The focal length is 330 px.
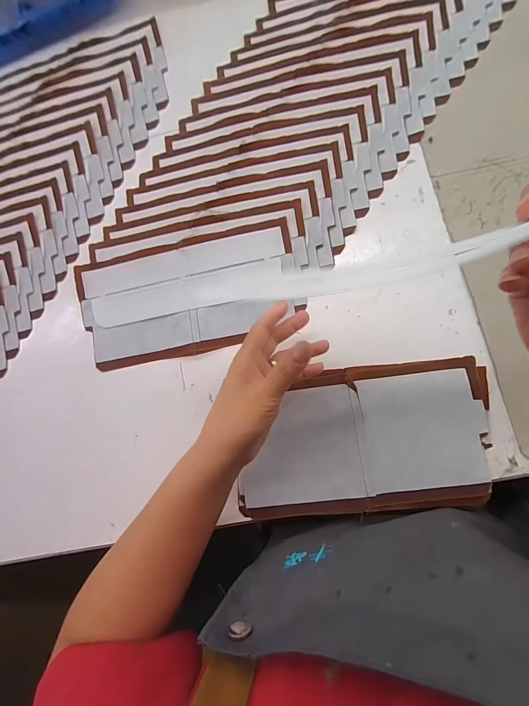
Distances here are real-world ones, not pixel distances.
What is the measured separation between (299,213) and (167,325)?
189 millimetres

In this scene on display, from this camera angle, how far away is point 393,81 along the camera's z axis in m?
0.362

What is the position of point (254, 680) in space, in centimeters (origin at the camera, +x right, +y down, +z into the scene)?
(-0.5, 17.1, 17.0)

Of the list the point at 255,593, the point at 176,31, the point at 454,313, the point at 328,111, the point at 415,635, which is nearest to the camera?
the point at 415,635

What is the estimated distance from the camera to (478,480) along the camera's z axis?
29.8 cm

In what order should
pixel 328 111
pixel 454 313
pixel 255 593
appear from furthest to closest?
pixel 328 111 → pixel 454 313 → pixel 255 593

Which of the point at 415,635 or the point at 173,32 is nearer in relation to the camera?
the point at 415,635

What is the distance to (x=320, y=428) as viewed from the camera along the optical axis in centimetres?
32.4

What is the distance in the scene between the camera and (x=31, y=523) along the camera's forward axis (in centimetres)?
39.4

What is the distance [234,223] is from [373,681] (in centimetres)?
37.2

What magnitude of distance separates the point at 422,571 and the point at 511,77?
0.494 meters

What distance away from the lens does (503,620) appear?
0.163m

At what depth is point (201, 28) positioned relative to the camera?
404 millimetres

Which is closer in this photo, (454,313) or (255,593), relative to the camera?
(255,593)

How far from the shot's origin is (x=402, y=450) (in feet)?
1.019

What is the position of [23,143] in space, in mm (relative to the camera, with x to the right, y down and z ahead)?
(-296, -257, 400)

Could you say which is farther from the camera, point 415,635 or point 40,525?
point 40,525

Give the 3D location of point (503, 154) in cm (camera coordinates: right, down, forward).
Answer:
(25.6, -21.2, 34.9)

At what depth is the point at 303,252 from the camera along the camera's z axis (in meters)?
0.352

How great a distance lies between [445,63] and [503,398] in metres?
0.373

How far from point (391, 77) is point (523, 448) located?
1.348ft

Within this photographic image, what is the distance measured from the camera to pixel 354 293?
0.346 metres

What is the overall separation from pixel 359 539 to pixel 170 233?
345mm
